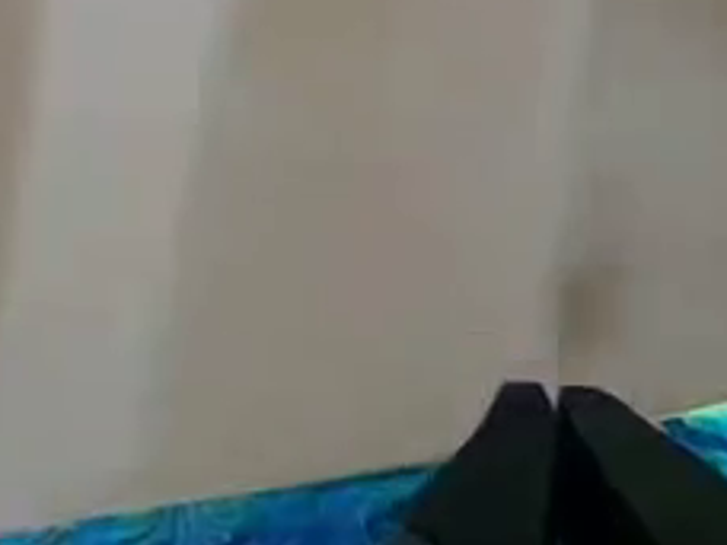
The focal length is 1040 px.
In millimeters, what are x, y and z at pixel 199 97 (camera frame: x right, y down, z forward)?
(-20, -21, 128)

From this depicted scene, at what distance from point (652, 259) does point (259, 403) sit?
47 mm

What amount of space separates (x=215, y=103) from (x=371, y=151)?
0.020m

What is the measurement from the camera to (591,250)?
0.379 ft

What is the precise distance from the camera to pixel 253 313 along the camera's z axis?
0.393 ft

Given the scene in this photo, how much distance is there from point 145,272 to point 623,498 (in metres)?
0.066

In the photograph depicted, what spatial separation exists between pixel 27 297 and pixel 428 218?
0.047 metres

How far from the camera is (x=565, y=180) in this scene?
118 millimetres

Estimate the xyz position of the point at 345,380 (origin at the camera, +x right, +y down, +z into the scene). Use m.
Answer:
(-0.002, 0.012, 0.117)

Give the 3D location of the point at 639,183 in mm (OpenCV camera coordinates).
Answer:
(32, -10, 117)

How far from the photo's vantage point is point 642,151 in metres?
0.117

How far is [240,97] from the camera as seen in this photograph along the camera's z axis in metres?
0.127

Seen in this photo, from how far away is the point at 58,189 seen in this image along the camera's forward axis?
12.7 cm

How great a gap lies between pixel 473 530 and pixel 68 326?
0.066 meters

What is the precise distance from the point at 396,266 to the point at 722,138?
0.041 m

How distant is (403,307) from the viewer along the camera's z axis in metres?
0.117

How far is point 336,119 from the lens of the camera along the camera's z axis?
0.125m

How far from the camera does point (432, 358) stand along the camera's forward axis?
11.6 cm
